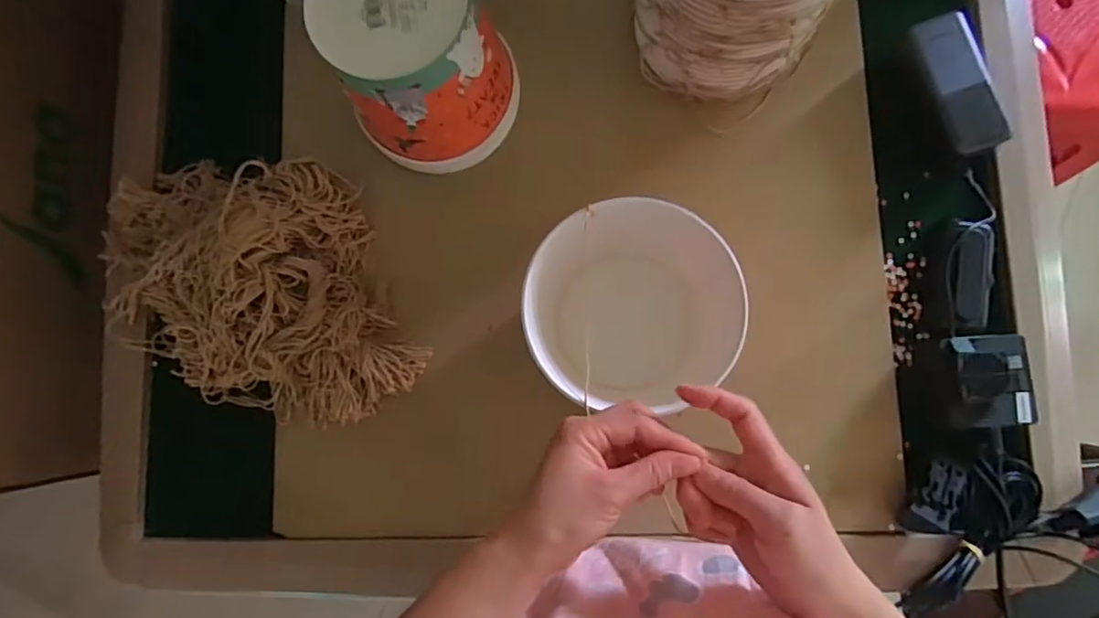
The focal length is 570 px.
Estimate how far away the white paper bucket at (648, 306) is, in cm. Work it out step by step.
Edge pixels: (520, 308), (750, 308)
Physical size ~ 19.3 cm
Size in pixels = 750 - 520 = 230 px
Depth = focal length * physical size / size in pixels = 570 * 19.3 / 230 = 47.8 cm
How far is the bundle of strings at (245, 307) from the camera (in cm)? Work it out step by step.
Edge pixels: (130, 345), (427, 347)
Physical size ~ 28.1 cm
Size in pixels = sqrt((427 - 130)**2 + (347 - 345)**2) = 297 px
Depth = focal length * physical size / size in pixels = 570 * 28.1 / 297 = 53.9 cm
